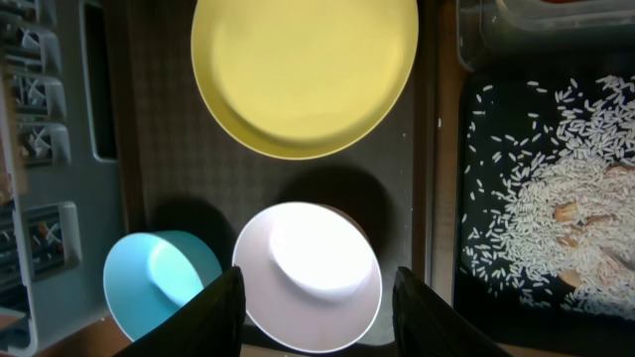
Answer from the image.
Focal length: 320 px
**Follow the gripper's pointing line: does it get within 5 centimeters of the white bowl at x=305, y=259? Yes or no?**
No.

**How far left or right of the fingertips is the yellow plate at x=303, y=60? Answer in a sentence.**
I need to move sideways to line up with the yellow plate, and the move is 1.1 centimeters left.

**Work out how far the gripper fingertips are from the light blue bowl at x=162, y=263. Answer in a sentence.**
From the fingertips, the distance to the light blue bowl at x=162, y=263 comes to 29.7 centimeters.

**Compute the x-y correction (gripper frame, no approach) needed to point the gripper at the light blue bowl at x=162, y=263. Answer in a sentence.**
The in-plane displacement from the gripper axis to the light blue bowl at x=162, y=263 amounts to 16.2 centimeters left and 15.2 centimeters down.

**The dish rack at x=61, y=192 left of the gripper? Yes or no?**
Yes.

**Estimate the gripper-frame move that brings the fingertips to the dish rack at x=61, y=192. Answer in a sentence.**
The fingertips will meet the dish rack at x=61, y=192 after a gripper-frame move of 22.5 centimeters left, 5.8 centimeters down and 17.6 centimeters forward.

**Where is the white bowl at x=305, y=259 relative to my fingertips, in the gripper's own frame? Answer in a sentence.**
In the gripper's frame, the offset from the fingertips to the white bowl at x=305, y=259 is 1.0 centimeters left, 11.6 centimeters down and 16.0 centimeters forward.

